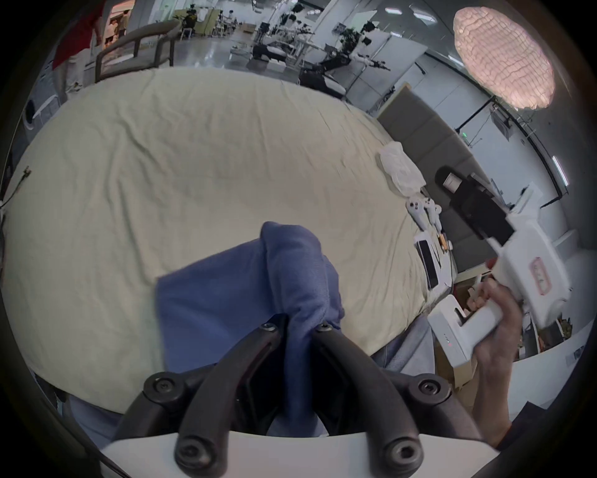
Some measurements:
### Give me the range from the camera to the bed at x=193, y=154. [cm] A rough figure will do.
Approx. 28cm

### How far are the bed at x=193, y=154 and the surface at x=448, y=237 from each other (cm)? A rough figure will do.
Approx. 104cm

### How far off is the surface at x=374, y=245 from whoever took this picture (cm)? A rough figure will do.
Approx. 39cm

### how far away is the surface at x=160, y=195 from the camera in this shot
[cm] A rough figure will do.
Approx. 22cm

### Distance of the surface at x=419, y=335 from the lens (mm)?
Approx. 328mm

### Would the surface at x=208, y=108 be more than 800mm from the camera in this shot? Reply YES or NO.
NO

